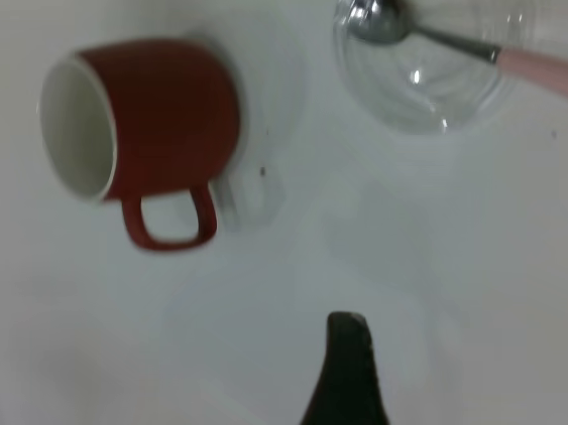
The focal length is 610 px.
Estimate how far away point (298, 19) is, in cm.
32.4
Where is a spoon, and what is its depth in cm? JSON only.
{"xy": [381, 17], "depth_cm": 28.9}
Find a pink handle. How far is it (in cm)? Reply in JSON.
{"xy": [567, 78], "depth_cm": 24.0}
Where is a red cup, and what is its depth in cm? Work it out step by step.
Location: (139, 115)
Edges: (128, 42), (159, 250)
Size in the image = √((159 − 128)² + (250 − 42)²) = 210 px
Real size ≈ 11.7 cm
Depth = focal length × real size / size in the image = 610 × 11.7 / 210 = 34.0 cm
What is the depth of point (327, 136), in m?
0.33
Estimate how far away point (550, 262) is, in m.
0.26
